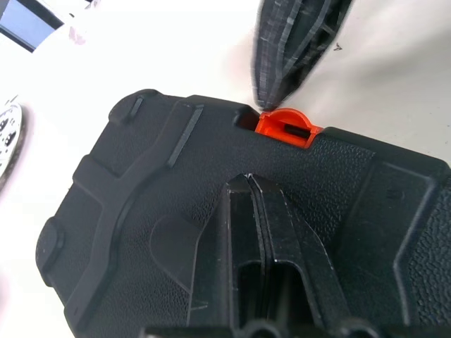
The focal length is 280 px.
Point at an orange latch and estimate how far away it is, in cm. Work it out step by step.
Location: (285, 124)
Edge pixels: (284, 142), (295, 110)
Apparent size = √((295 − 284)² + (142 − 110)²) = 34 px
Actual size ≈ 1.4 cm
Distance = focal length × actual size ÷ apparent size = 280 × 1.4 ÷ 34 = 11.5 cm
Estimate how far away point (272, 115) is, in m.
0.12
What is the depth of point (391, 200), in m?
0.09
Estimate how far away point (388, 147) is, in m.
0.09
